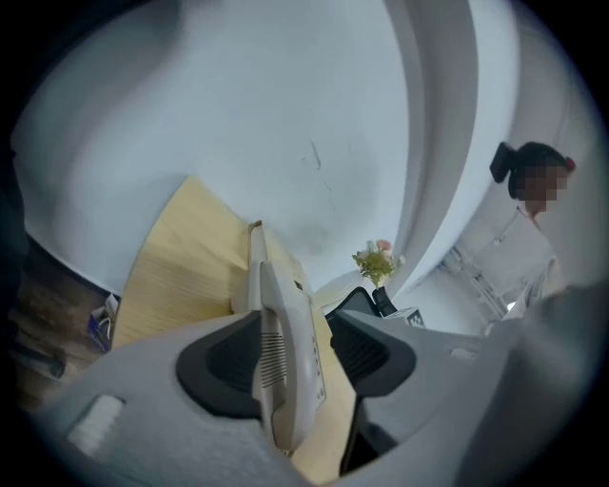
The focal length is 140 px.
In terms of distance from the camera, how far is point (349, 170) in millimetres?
397

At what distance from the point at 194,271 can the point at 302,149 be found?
0.332 meters

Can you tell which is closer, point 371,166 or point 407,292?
point 371,166

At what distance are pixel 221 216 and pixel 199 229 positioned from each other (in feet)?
0.302

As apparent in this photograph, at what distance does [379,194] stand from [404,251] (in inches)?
34.25

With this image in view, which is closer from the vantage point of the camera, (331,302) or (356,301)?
(331,302)

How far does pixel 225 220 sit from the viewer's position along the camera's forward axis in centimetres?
29.6

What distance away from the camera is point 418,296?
102.11 inches

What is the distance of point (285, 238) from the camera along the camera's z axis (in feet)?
1.603

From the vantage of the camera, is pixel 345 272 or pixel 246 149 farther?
pixel 345 272

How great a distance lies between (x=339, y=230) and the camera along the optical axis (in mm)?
574

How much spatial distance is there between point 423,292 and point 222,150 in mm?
3916

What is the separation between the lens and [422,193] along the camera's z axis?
62.3cm

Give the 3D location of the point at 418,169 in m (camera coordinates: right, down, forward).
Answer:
(0.504, -0.321, 0.500)

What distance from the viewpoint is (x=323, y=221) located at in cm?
50.2

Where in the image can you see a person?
(532, 180)

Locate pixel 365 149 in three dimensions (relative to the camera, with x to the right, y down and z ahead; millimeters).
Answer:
(182, -273, 364)

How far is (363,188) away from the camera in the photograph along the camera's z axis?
1.534ft
